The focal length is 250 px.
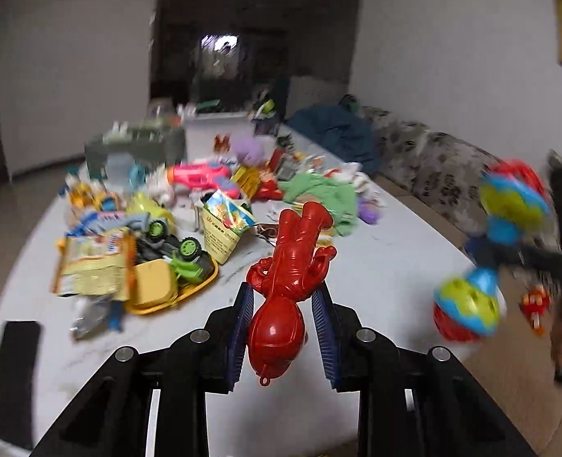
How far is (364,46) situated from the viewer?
1863mm

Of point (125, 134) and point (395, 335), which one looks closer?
point (395, 335)

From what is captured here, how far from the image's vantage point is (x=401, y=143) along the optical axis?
60.06 inches

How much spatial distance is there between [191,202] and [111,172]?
226 millimetres

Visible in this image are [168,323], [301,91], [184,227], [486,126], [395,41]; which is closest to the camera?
[168,323]

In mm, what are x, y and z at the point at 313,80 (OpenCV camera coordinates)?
(465, -2168, 3242)

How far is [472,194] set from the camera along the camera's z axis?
1093 millimetres

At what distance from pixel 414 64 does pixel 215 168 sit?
1.872 m

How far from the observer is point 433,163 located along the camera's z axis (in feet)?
4.317

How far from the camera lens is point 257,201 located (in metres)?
0.470

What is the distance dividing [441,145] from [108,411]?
1.679 m

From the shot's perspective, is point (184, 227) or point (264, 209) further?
point (264, 209)

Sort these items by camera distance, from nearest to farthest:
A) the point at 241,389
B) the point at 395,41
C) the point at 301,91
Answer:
the point at 241,389
the point at 395,41
the point at 301,91

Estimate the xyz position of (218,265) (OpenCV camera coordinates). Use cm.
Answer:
(-8.1, 4.7, 31.9)

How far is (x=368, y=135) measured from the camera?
156.9 cm

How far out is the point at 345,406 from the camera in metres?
0.178

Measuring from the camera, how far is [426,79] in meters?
1.347

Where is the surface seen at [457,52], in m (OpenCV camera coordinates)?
(1.160, -1.162, 1.047)

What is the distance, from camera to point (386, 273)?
33.6 centimetres

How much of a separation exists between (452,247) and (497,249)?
341 mm

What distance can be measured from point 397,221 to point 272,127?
1.368 feet

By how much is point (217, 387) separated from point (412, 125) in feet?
5.934

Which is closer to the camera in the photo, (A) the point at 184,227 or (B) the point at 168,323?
(B) the point at 168,323
